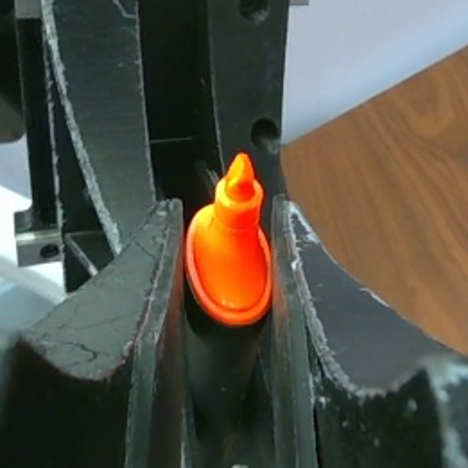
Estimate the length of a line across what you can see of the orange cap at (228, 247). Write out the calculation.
Real span ≈ 2.7 cm
Endpoints: (228, 171), (228, 323)
Span in the image = 323 − 171 = 152 px
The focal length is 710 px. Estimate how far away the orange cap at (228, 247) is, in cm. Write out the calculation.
Depth = focal length × real span ÷ span in the image = 710 × 2.7 ÷ 152 = 12.6 cm
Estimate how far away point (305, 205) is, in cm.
68.5
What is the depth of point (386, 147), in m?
0.68
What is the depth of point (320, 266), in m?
0.10
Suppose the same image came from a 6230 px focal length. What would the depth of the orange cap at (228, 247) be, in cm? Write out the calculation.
Depth = focal length × real span ÷ span in the image = 6230 × 2.7 ÷ 152 = 110.7 cm
